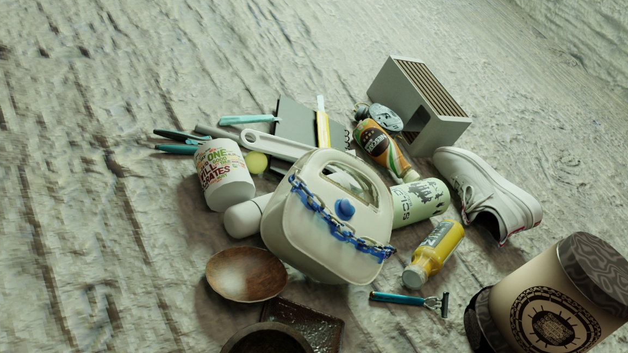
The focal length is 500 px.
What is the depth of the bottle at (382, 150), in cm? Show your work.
Edges: (358, 123), (416, 181)
Actual size across the view ≈ 17.1 cm
Size in the image = √((416 - 358)² + (181 - 123)²) = 82 px
Distance from the camera = focal length × actual size / size in the image = 500 × 17.1 / 82 = 104.3 cm
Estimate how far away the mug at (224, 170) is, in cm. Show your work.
Edges: (209, 140), (234, 205)
Actual size across the view ≈ 10.9 cm
Size in the image = √((234 - 209)² + (205 - 140)²) = 70 px
Distance from the camera = focal length × actual size / size in the image = 500 × 10.9 / 70 = 77.9 cm
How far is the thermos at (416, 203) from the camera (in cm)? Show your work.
Edges: (393, 208), (450, 196)
Actual size across the view ≈ 10.7 cm
Size in the image = √((450 - 393)² + (208 - 196)²) = 58 px
Distance from the camera = focal length × actual size / size in the image = 500 × 10.7 / 58 = 92.2 cm
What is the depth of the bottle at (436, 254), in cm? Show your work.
Edges: (456, 220), (407, 288)
Actual size across the view ≈ 14.7 cm
Size in the image = √((456 - 407)² + (288 - 220)²) = 84 px
Distance from the camera = focal length × actual size / size in the image = 500 × 14.7 / 84 = 87.5 cm
